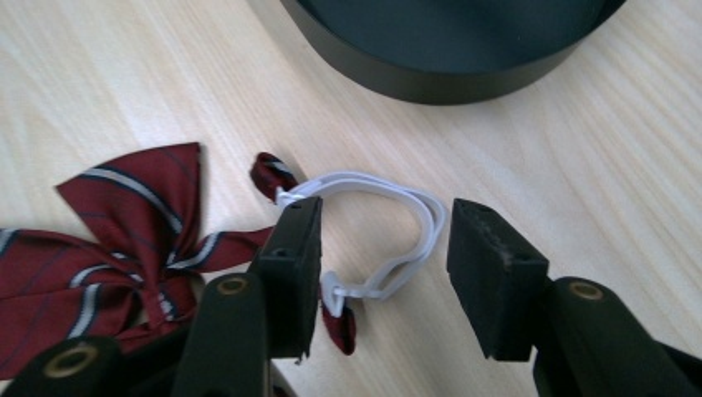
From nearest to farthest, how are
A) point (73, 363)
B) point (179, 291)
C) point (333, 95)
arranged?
point (73, 363) < point (179, 291) < point (333, 95)

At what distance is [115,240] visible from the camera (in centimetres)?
14.6

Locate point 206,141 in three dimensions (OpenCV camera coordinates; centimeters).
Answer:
(-6.4, -2.5, 15.9)

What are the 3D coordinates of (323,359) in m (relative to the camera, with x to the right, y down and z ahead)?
(-0.011, 0.065, 0.144)

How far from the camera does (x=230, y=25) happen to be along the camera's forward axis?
0.166 m

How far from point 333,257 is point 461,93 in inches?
3.30

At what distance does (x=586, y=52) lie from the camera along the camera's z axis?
0.518 feet

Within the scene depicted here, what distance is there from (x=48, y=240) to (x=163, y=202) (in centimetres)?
5.0

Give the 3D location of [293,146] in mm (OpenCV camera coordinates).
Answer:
(-24, -22, 156)

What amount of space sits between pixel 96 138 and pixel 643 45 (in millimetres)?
247

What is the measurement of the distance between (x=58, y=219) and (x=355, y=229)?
5.15 inches

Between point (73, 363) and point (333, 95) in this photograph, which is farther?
point (333, 95)

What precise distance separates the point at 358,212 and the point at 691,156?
0.464ft

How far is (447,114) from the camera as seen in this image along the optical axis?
156mm

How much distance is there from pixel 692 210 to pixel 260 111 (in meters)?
0.186

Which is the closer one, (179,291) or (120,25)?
(179,291)

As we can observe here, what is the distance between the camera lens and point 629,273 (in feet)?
0.472

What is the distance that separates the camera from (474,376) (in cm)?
14.0

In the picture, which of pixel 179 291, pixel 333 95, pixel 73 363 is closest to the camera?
pixel 73 363

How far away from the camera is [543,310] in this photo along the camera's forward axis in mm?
67

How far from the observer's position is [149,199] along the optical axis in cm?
14.6

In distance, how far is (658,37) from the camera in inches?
6.18
